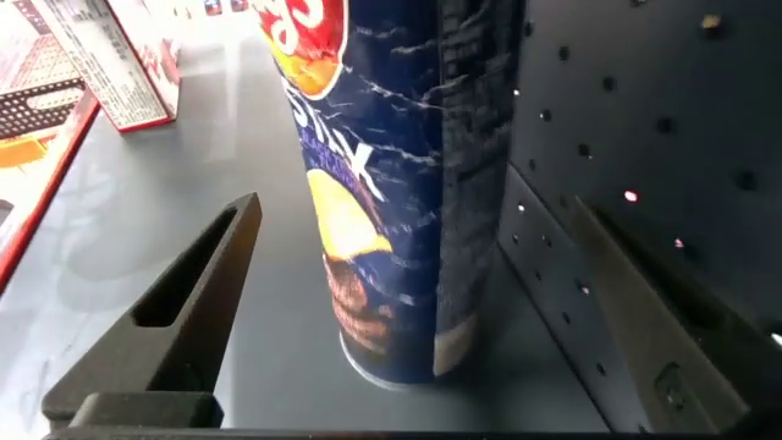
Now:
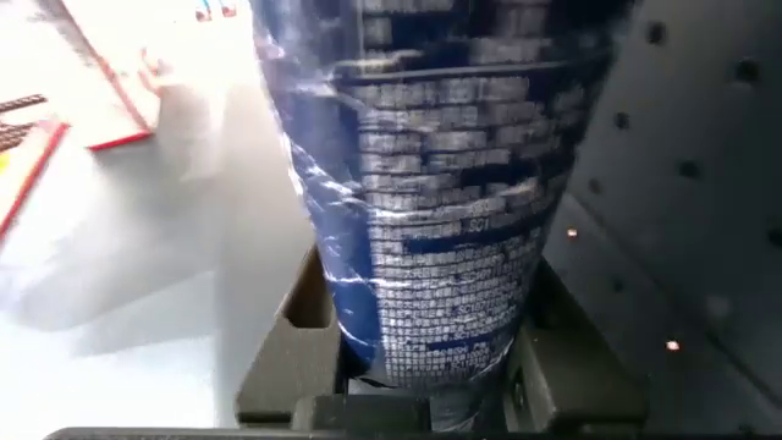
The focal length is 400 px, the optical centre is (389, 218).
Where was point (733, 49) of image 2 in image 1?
out of view
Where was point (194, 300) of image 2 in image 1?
[39, 292]
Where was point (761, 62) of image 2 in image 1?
out of view
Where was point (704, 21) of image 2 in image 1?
out of view
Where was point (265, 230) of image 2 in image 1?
[142, 212]
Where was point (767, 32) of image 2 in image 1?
out of view
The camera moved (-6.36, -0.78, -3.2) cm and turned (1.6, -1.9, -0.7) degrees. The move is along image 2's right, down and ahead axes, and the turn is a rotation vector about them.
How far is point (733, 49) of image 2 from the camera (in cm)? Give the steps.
Match in image 1: out of view, so can't triangulate
Estimated depth ≈ 15.0 cm
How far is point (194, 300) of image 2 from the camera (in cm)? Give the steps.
Match in image 1: (39, 292)
Lens distortion: small
With the camera's turn undone = (39, 292) rotated by (-1.6, 1.9, 0.7) degrees = (59, 297)
Parallax in x = 59 - 194 = -135 px
Pixels from centre = 59 - 389 = -330 px
Depth = (focal length × move right - pixels from centre × move ahead) / parallax = (400 × (-6.36) - (-330) × (-3.2)) / (-135) = (-2544 - 1056) / (-135) = -3600 / (-135) = 26.7 cm
